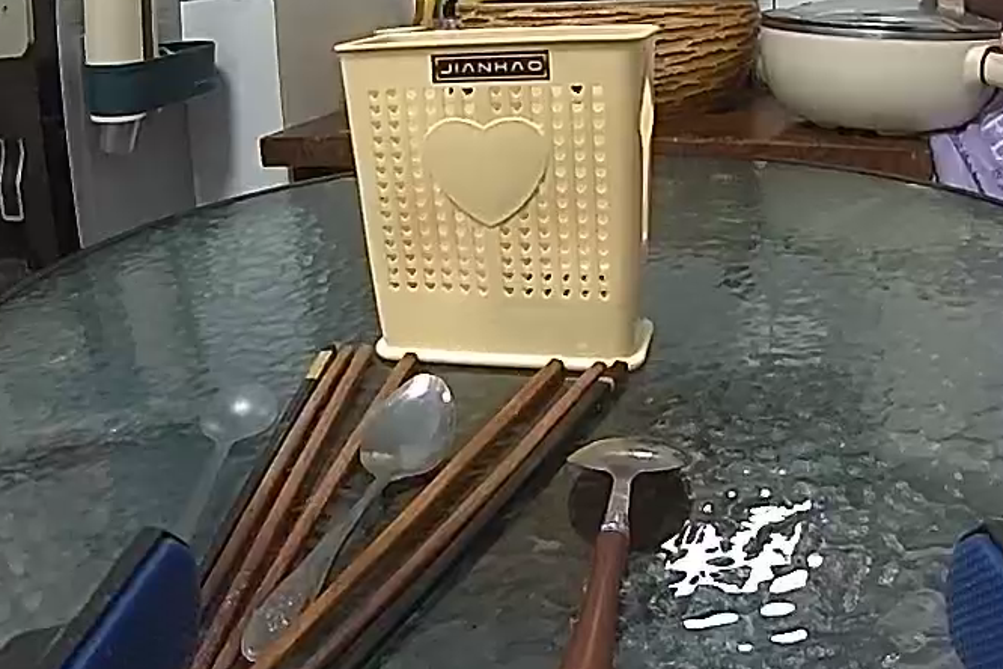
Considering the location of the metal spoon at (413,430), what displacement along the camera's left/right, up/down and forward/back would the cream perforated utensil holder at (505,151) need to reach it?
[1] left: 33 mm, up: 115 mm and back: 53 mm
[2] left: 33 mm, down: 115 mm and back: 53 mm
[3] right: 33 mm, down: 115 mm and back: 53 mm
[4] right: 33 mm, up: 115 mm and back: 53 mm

[2]

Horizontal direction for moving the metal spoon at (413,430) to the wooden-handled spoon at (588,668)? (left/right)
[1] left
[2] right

[2]

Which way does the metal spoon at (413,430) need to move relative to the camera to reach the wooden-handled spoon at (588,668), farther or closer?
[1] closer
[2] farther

[1]

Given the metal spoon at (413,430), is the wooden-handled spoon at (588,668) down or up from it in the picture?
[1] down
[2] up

[1]

